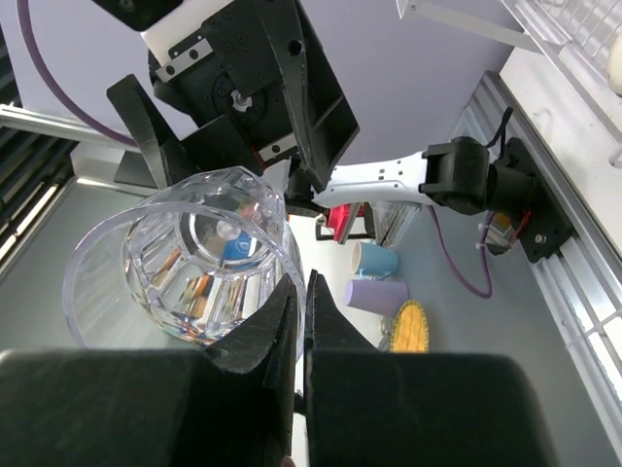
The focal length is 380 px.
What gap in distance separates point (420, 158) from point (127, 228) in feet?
1.41

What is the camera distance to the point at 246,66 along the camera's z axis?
239 mm

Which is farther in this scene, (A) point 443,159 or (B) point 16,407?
(A) point 443,159

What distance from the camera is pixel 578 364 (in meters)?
0.40

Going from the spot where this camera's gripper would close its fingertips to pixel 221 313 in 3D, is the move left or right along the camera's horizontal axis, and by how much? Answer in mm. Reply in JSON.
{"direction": "left", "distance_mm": 40}

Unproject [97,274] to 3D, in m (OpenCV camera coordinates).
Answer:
(-0.085, 0.017, 0.146)

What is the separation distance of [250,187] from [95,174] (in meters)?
3.80

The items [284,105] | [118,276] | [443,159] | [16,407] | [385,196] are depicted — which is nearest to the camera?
[16,407]

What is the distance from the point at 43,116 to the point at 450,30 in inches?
32.52

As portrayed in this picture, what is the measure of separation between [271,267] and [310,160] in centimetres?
5.7

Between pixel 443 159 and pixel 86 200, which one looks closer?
pixel 443 159

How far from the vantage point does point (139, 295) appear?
167 millimetres

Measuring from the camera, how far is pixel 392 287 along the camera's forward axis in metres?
0.87

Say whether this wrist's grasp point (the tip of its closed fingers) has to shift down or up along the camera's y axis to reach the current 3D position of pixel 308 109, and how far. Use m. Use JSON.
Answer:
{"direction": "up", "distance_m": 0.085}

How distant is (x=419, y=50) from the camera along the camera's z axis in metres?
0.68

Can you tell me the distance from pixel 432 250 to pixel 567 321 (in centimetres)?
37.1

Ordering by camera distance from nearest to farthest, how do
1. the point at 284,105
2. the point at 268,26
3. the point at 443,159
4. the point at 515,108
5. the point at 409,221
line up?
the point at 268,26, the point at 284,105, the point at 443,159, the point at 515,108, the point at 409,221

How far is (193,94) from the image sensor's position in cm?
26.4

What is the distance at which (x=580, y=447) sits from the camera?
1.251ft

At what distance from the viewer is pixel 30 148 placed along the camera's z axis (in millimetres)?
2952

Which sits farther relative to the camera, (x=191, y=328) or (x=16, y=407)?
(x=191, y=328)

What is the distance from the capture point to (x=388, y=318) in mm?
932

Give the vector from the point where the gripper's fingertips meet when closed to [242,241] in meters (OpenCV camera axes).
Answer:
(-0.032, -0.014, 0.037)

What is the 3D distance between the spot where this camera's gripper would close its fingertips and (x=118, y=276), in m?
0.08

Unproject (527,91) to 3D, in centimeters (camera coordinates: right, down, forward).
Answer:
(31.9, -21.3, 57.7)

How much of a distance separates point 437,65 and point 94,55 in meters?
0.63

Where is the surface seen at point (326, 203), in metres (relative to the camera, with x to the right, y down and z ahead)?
(0.012, -0.044, 0.607)
